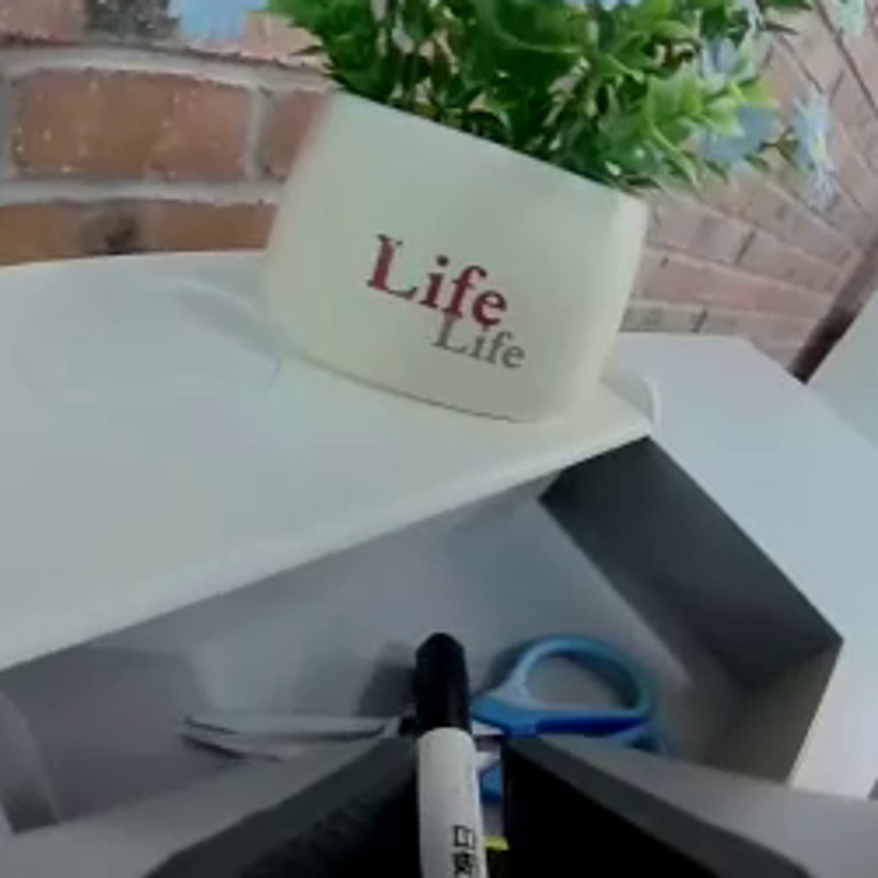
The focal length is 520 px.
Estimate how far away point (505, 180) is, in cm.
12.4
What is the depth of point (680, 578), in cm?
21.6
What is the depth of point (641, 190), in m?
0.137
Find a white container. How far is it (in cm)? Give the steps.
Pixel: (449, 267)
Opposite edges: (406, 394), (491, 146)
Apparent span = √((491 − 406)² + (394 − 146)²) = 262 px
Real span ≈ 7.3 cm
Distance from the camera = focal length × real span ÷ apparent span = 520 × 7.3 ÷ 262 = 14.5 cm
